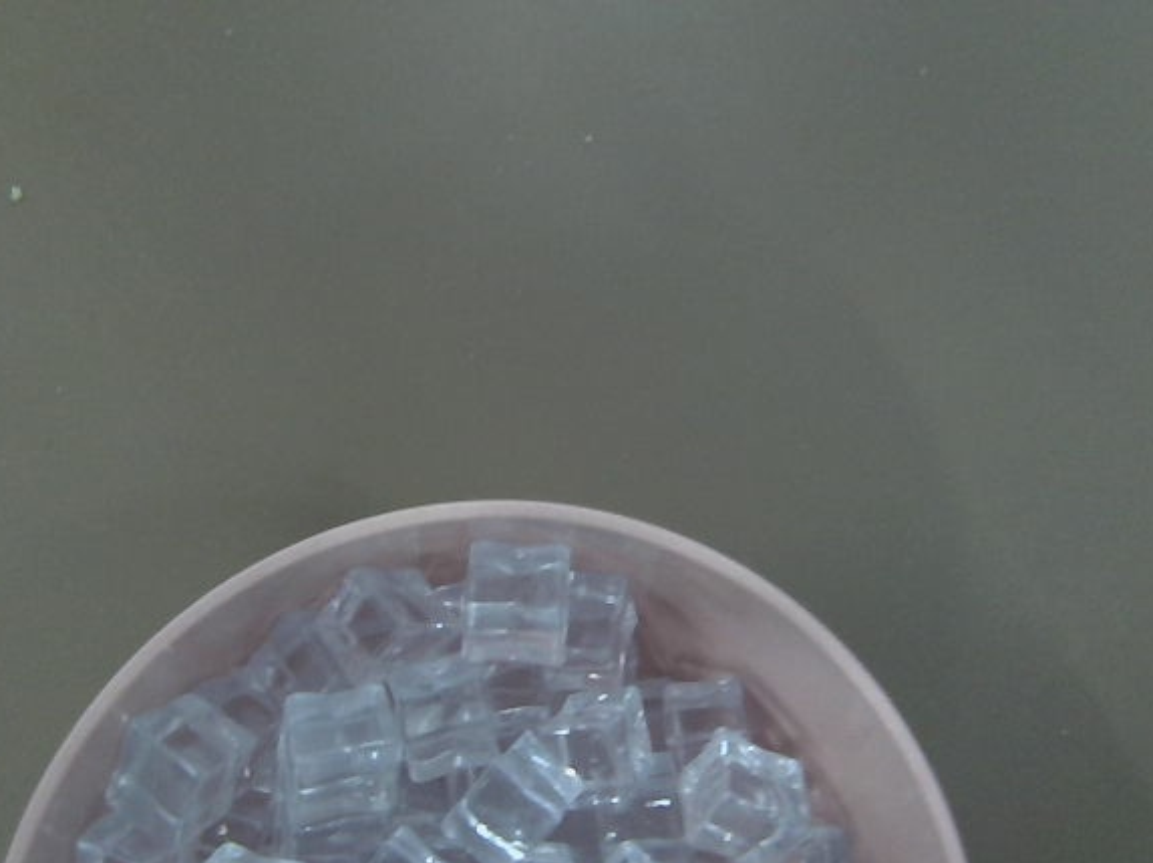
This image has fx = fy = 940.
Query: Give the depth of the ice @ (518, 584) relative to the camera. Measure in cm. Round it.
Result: 21 centimetres.
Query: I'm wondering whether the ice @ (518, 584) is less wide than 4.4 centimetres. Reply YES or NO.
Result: YES.
